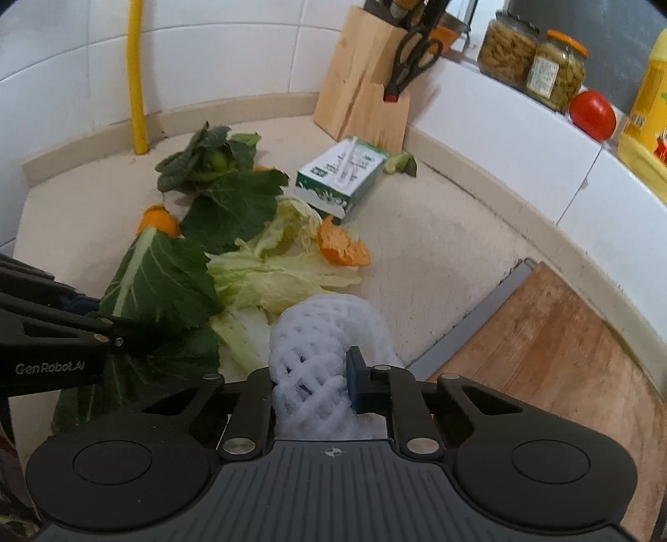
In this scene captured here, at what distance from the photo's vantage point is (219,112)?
1.337 ft

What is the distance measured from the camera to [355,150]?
1.078 ft

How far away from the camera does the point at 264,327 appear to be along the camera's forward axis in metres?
0.207

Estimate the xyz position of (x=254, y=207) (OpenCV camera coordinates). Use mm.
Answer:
(-61, -60, 231)

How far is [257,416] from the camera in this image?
0.069 metres

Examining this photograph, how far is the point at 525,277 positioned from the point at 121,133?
1.775 ft

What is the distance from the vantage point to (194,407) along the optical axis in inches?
2.74

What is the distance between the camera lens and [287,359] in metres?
0.102

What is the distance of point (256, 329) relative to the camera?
0.205m

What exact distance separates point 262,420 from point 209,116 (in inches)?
18.66

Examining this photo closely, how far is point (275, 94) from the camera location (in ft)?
1.485

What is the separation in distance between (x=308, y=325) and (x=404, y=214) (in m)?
0.254

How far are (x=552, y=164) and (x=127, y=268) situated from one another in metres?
0.455

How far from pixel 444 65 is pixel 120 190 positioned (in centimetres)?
46.9

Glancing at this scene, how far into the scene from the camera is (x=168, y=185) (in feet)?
0.793

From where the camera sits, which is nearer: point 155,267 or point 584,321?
point 155,267

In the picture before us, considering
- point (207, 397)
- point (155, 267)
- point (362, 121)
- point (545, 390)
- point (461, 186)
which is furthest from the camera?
point (461, 186)

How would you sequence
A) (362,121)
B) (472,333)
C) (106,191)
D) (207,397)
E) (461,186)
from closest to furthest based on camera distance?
1. (207,397)
2. (472,333)
3. (106,191)
4. (362,121)
5. (461,186)

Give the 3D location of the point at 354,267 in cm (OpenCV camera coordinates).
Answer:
(1.7, -1.4, 24.2)

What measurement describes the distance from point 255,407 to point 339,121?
0.441m

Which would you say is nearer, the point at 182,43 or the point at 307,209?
the point at 307,209

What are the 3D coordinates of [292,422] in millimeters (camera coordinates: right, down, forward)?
(-12, 41, 87)

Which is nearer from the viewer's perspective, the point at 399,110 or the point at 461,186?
the point at 399,110
